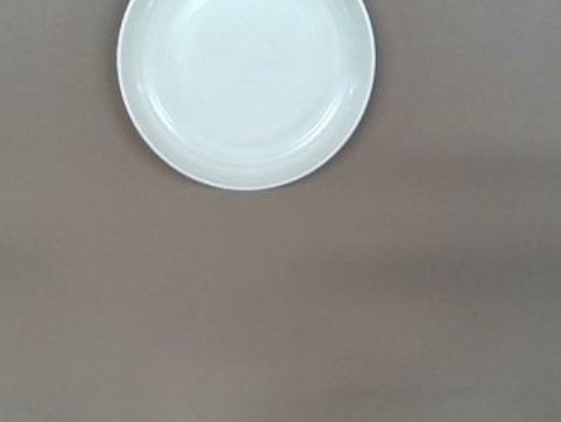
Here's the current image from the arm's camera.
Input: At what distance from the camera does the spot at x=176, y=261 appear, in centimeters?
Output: approximately 56.2 cm
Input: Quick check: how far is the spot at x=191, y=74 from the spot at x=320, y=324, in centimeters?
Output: approximately 25.4 cm
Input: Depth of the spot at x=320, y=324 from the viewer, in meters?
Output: approximately 0.590 m
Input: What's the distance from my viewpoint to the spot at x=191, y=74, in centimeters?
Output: approximately 50.6 cm
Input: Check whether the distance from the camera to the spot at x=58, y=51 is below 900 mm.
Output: yes
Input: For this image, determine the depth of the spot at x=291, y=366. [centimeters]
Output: approximately 60.3 cm
